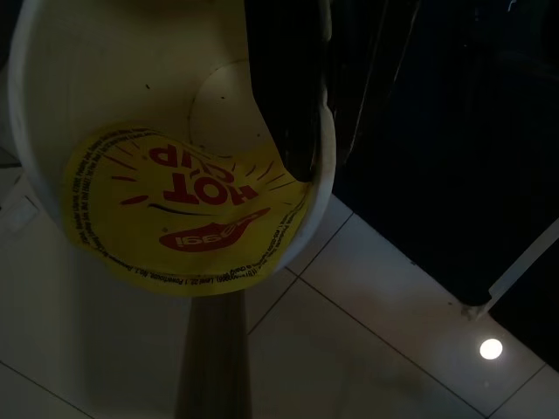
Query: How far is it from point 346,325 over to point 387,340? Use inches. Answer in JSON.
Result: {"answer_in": 4.0}
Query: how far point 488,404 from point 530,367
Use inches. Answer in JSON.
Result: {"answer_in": 5.1}
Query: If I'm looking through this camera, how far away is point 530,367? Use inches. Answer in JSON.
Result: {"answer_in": 31.0}
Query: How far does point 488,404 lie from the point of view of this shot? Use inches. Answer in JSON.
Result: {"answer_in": 31.9}
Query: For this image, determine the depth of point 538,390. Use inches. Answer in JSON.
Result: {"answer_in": 31.6}
